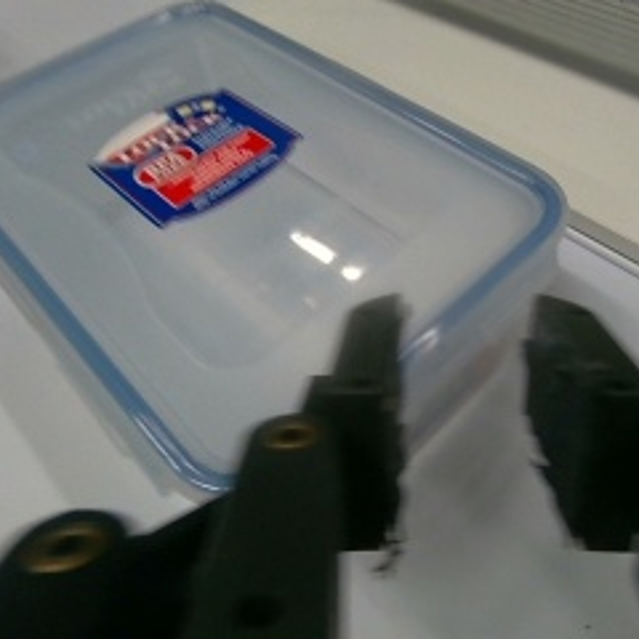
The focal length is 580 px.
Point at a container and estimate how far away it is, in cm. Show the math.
Position in the image: (195, 190)
Edge pixels: (70, 369), (407, 103)
Span in pixels = sqrt((407 - 70)^2 + (369 - 103)^2) = 429 px
Real span: about 12.1 cm
Depth = focal length * real span / span in pixels = 580 * 12.1 / 429 = 16.4 cm
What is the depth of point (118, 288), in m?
0.148
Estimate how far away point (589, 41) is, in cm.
29.9
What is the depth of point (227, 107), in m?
0.190
